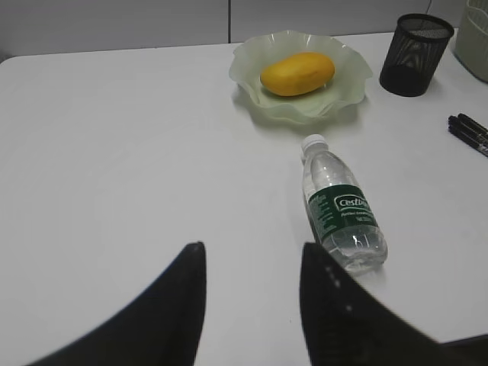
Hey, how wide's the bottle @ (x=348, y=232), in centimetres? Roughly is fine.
Looks like 6 centimetres.
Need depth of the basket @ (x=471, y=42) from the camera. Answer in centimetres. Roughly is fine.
The camera is 62 centimetres from the basket @ (x=471, y=42).
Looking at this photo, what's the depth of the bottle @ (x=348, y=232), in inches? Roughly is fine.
Its depth is about 14 inches.
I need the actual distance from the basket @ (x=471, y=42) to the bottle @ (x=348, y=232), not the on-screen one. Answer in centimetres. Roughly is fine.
Close to 46 centimetres.
